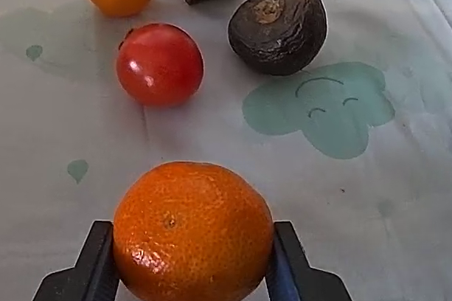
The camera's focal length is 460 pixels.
Query: Give your best guess for how wide the red tomato near (161, 64) is. Answer in mm. Number only.
Result: 31
Query: Where along the depth axis is the red tomato near (161, 64), counting from the camera, in mm? Number only.
Result: 156
